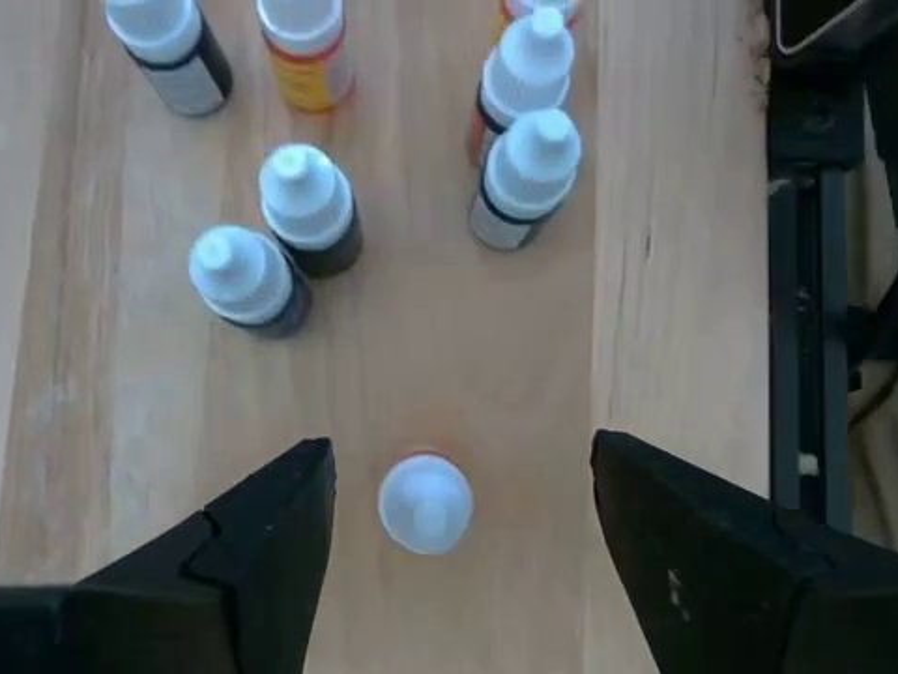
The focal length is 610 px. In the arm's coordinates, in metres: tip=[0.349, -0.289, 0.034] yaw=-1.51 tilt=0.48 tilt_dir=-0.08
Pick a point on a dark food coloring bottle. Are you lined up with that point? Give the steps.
Dark food coloring bottle: pixel (309, 205)
Spot straight below the gripper: (434, 444)
Gap right in the image ~ -0.027 m
Gap up in the image ~ 0.045 m
Image right, in the arm's axes = (cos(yaw), sin(yaw)) = (cos(-1.51), sin(-1.51)) = (0.061, -0.998)
Image up, in the arm's axes = (-sin(yaw), cos(yaw)) = (0.998, 0.061)
Move = gap right * image right + gap up * image up = -0.027 * (0.061, -0.998) + 0.045 * (0.998, 0.061) = (0.043, 0.030) m
Target = tip + move = (0.349, -0.289) + (0.043, 0.030) = (0.392, -0.259) m
Length of the move = sqrt(0.043**2 + 0.030**2) = 0.052 m
Lined up (within 0.02 m)? 0.052 >= 0.02, so no
